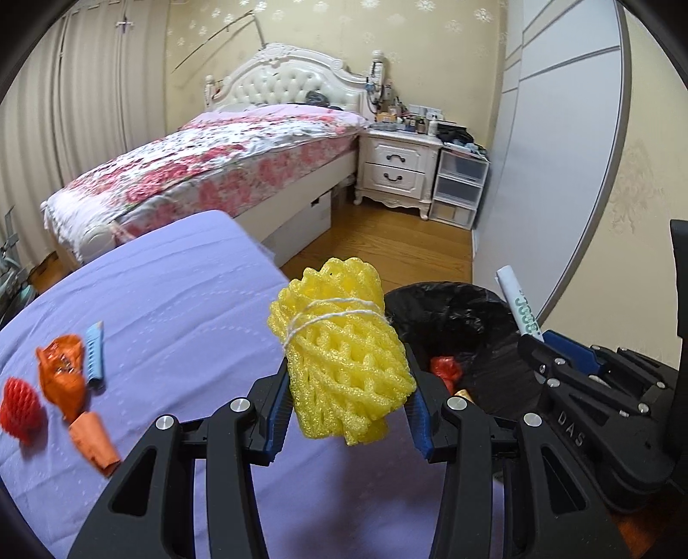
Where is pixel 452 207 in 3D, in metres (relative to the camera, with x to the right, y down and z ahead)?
(0.711, -0.554, 1.643)

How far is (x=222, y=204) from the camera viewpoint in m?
0.731

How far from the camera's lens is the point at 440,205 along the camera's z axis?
5.478 feet

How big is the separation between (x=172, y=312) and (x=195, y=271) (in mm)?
60

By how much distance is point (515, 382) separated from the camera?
28.9 cm

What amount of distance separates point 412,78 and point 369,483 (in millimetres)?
2201

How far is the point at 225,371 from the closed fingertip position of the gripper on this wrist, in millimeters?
94

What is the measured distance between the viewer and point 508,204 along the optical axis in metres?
0.841

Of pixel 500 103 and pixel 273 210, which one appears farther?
pixel 500 103

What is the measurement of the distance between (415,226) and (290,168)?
37.16 inches

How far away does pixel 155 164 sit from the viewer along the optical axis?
65.9cm

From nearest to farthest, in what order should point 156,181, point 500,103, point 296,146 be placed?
point 156,181 < point 296,146 < point 500,103

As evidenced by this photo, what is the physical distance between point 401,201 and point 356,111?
2.746ft

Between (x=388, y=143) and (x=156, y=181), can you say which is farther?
(x=388, y=143)

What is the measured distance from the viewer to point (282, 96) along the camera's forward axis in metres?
1.765

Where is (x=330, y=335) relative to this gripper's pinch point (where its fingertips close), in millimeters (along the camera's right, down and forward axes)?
(-6, -19, -42)

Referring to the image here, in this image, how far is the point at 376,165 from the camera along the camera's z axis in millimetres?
1600

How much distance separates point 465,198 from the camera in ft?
5.153

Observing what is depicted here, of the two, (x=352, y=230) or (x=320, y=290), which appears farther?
(x=352, y=230)

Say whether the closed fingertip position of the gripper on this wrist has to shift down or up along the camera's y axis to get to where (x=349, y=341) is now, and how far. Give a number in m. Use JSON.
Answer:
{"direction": "up", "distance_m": 0.017}

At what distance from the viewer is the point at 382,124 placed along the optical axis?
1.556 meters

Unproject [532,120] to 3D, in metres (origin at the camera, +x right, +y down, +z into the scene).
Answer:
(0.628, -0.573, 0.594)

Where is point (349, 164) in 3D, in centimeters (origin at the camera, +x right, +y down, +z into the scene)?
(1.3, -80.7, 157.8)

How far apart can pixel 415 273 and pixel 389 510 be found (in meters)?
1.238

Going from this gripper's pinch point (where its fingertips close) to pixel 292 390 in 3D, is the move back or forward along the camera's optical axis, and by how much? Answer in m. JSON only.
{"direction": "back", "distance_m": 0.042}

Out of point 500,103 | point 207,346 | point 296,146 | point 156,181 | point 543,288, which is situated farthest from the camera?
point 500,103

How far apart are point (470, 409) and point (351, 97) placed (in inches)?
86.12
